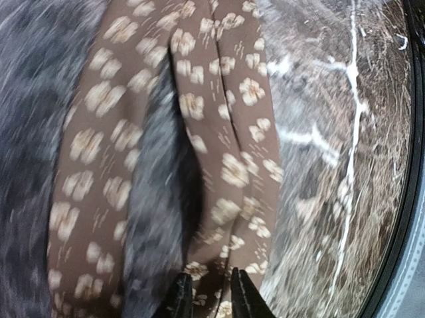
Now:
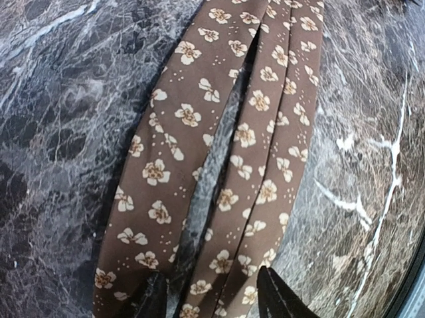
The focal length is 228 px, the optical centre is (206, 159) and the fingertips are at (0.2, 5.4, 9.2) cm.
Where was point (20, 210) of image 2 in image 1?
out of view
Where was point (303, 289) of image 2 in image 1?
[268, 245]
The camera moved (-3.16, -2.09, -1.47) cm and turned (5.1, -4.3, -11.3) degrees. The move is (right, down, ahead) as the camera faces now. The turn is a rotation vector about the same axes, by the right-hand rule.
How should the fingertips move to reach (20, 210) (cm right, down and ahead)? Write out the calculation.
Match in image 1: out of view, so can't triangulate
Depth by eye: about 8.0 cm
Right of the camera: about -8.7 cm
Down from the camera: about 2.4 cm
Offset = (right, down, depth) - fingertips = (-8.7, 2.4, 8.0) - (0.2, 5.4, 9.2) = (-8.9, -3.0, -1.2) cm
Would the fingertips close on that exact spot? no
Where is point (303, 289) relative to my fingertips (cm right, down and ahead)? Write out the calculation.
Match in image 1: (268, 245)
Lens distortion: too large to triangulate
Depth by eye: about 11.7 cm
Right of the camera: about 6.0 cm
Down from the camera: about 8.1 cm
Offset = (right, down, depth) - fingertips = (6.0, 8.1, 11.7) - (0.2, 5.4, 9.2) = (5.8, 2.7, 2.5) cm
Would the fingertips close on that exact spot? no
